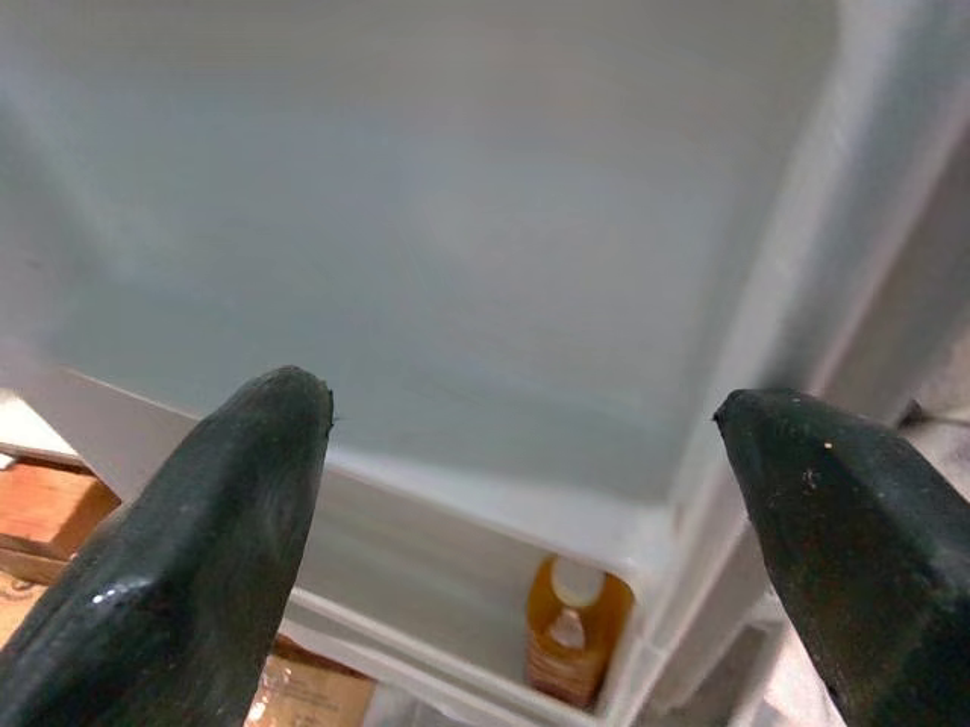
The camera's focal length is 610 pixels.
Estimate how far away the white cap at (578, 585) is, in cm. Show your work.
Actual size ≈ 3.0 cm
Opposite edges: (552, 577), (599, 593)
Size in the image = sqrt((599 - 552)^2 + (593 - 577)^2) = 50 px
Distance from the camera = focal length * actual size / size in the image = 610 * 3.0 / 50 = 36.6 cm
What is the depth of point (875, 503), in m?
0.07
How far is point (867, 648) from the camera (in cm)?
6.7
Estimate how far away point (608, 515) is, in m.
0.22
